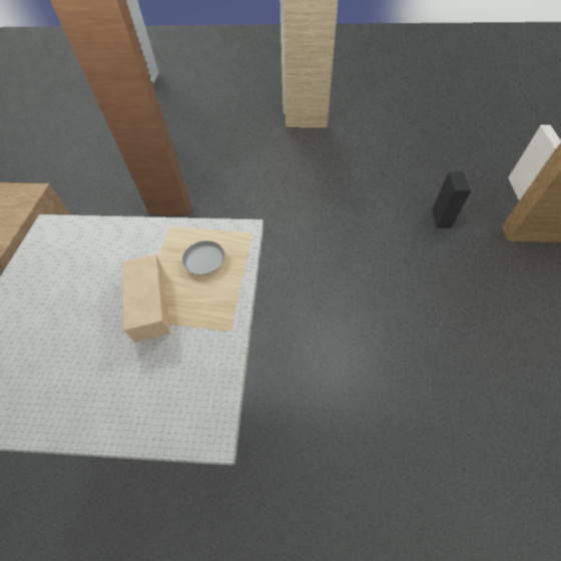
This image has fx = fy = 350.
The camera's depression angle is 55 degrees.
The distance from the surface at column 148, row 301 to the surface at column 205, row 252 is 27 cm.
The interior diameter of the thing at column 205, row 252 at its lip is 14 cm.
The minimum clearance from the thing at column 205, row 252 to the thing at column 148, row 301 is 6 cm.
